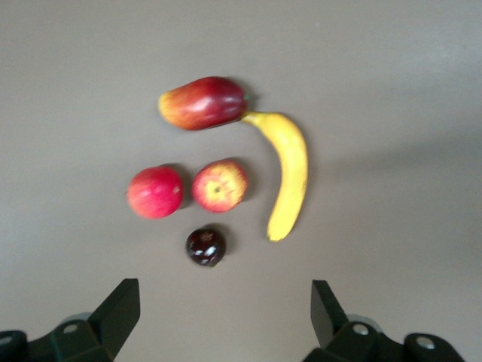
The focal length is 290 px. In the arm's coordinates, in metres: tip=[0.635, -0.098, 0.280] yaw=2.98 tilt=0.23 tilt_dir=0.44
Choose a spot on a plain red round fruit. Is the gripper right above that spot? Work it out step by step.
Plain red round fruit: pixel (155, 193)
Going straight down, the gripper lands at: (272, 185)
Error right in the image ≈ -0.154 m
Error up in the image ≈ 0.000 m
Image right, in the arm's axes = (cos(yaw), sin(yaw)) = (cos(2.98), sin(2.98)) = (-0.987, 0.161)
Image up, in the arm's axes = (-sin(yaw), cos(yaw)) = (-0.161, -0.987)
Move = error right * image right + error up * image up = -0.154 * (-0.987, 0.161) + 0.000 * (-0.161, -0.987) = (0.152, -0.025) m
New position = tip + move = (0.635, -0.098) + (0.152, -0.025) = (0.787, -0.123) m
Length of the move = sqrt(0.152^2 + (-0.025)^2) = 0.154 m
Lined up (within 0.02 m)? 0.154 >= 0.02, so no
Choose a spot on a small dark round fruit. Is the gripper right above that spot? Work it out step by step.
Small dark round fruit: pixel (205, 246)
Going straight down, the gripper lands at: (272, 185)
Error right in the image ≈ -0.094 m
Error up in the image ≈ -0.083 m
Image right, in the arm's axes = (cos(yaw), sin(yaw)) = (cos(2.98), sin(2.98)) = (-0.987, 0.161)
Image up, in the arm's axes = (-sin(yaw), cos(yaw)) = (-0.161, -0.987)
Move = error right * image right + error up * image up = -0.094 * (-0.987, 0.161) + (-0.083) * (-0.161, -0.987) = (0.106, 0.067) m
New position = tip + move = (0.635, -0.098) + (0.106, 0.067) = (0.741, -0.031) m
Length of the move = sqrt(0.106^2 + 0.067^2) = 0.125 m
Lined up (within 0.02 m)? 0.125 >= 0.02, so no
